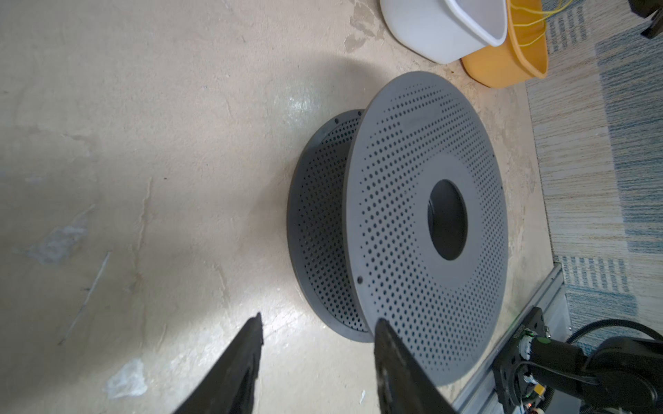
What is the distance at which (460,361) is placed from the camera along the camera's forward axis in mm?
157

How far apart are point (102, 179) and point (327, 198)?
0.13 m

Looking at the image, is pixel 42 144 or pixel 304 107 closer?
pixel 42 144

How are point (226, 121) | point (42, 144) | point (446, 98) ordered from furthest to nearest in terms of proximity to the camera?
point (446, 98) → point (226, 121) → point (42, 144)

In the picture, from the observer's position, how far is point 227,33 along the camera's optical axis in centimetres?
15.7

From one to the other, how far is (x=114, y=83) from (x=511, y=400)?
53.1cm

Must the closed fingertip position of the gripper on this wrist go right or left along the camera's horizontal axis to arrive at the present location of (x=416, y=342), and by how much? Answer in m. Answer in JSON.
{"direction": "right", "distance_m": 0.058}

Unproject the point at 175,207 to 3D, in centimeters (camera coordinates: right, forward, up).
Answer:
(-8.1, 13.2, -0.4)

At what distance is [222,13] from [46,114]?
0.11 m

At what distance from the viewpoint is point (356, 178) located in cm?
11.8

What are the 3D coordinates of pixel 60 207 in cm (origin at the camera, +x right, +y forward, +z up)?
(-12.0, 10.8, -0.3)

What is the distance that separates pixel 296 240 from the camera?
16.8cm

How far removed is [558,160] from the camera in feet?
1.75

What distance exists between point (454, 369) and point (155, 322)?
7.24 inches

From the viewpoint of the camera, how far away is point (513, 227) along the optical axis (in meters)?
0.41

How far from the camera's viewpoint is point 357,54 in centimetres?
22.4

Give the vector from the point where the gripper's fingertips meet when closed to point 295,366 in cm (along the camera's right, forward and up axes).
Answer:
(-1.5, 7.0, -5.9)

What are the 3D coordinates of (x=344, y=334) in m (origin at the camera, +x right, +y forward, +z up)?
(0.021, 0.184, -0.100)

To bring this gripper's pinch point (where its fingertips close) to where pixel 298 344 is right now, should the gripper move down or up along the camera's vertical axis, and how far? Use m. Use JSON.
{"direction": "down", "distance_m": 0.046}

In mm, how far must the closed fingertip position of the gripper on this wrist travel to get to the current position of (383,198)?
72

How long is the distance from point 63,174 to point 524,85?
73.4 centimetres

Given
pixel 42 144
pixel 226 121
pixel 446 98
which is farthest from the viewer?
pixel 446 98

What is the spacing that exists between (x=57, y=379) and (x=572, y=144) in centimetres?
81.4

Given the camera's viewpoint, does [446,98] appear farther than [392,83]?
Yes

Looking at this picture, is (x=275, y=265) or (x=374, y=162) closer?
(x=374, y=162)

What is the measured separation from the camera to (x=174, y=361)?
4.98 inches

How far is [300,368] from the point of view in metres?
0.17
